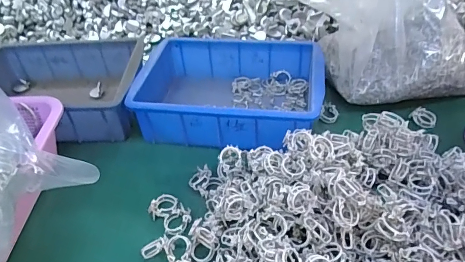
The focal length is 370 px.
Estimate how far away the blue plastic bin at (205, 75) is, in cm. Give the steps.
Endpoints: (127, 94), (324, 100)
Physical size ≈ 28.1 cm
Size in the image = √((324 - 127)² + (100 - 94)²) = 197 px
Distance = focal length × physical size / size in the image = 370 × 28.1 / 197 = 52.8 cm
